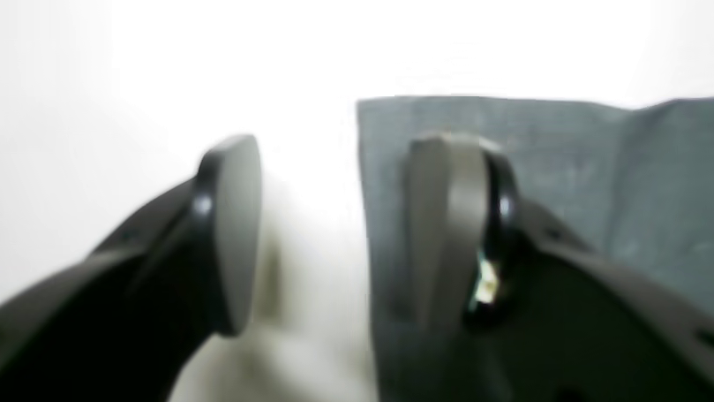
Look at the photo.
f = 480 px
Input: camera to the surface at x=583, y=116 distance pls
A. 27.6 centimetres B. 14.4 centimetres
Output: B
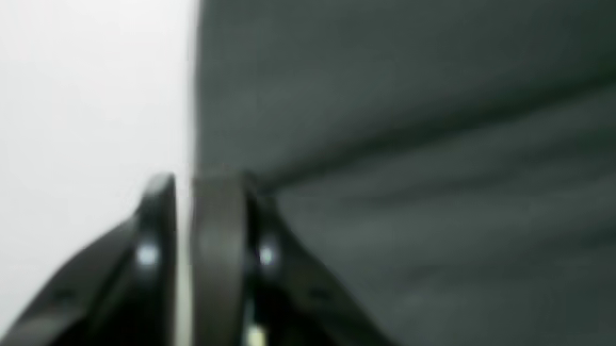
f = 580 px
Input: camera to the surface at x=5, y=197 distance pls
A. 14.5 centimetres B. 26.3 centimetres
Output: A
